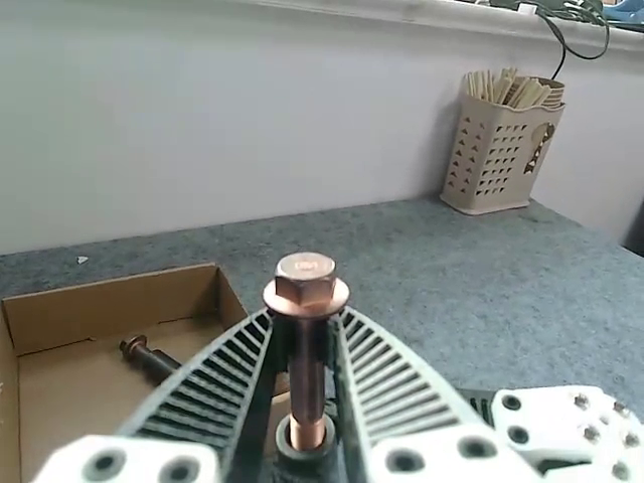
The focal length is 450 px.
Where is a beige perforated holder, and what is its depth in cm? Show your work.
Pixel: (501, 143)
Opposite edges: (489, 211), (512, 108)
Apparent span = √((512 − 489)² + (211 − 108)²) = 106 px
True span ≈ 15.2 cm
Depth = focal length × true span ÷ apparent span = 450 × 15.2 ÷ 106 = 64.5 cm
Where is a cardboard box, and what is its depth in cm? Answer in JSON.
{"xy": [67, 387], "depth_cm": 31.1}
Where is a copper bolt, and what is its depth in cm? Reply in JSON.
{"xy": [305, 292], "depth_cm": 11.4}
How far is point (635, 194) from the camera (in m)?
1.005
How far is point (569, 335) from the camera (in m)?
0.443
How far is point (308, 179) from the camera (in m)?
0.569
